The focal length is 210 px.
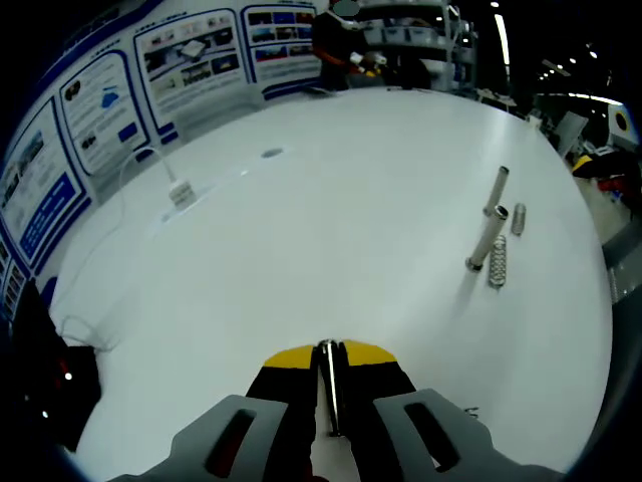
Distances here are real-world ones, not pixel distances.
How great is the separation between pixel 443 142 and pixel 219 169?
429 mm

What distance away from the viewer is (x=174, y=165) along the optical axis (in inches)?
18.07

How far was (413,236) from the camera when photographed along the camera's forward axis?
17.5cm

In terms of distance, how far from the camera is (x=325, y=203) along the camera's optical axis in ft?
0.724

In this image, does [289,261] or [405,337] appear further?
[289,261]

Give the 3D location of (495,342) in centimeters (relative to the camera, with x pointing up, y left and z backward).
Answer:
(-6.6, -11.7, -9.9)

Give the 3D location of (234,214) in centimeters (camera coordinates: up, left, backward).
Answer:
(3.7, 10.5, -23.1)

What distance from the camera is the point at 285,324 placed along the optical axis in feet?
0.443

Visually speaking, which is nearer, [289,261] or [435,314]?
[435,314]

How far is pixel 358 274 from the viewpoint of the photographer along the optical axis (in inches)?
6.15

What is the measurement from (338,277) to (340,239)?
0.129 feet

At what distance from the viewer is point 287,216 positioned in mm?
214

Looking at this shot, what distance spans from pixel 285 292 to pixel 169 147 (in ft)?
6.448

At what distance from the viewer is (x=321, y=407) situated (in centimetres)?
9.9

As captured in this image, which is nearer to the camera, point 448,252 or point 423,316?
point 423,316

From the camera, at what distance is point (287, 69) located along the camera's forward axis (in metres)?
1.655
